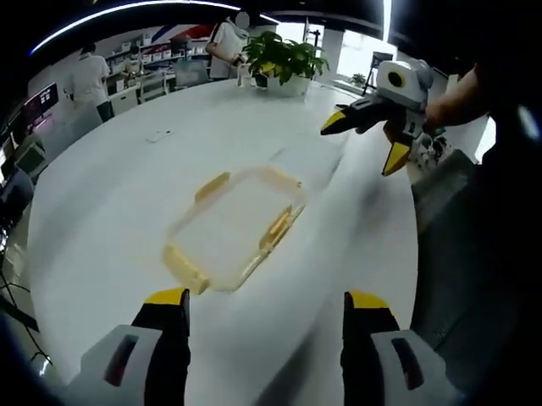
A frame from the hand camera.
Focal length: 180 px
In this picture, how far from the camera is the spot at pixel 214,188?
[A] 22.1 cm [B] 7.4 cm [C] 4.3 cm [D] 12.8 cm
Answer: A
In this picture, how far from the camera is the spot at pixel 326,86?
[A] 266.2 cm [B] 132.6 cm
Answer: B
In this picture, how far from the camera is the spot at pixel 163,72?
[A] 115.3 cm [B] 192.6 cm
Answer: B
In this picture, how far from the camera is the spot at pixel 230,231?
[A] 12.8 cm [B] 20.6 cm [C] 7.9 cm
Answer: B
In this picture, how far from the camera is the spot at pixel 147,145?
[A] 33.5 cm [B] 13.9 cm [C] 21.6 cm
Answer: A
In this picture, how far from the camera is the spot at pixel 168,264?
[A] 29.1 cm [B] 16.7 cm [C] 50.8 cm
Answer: B
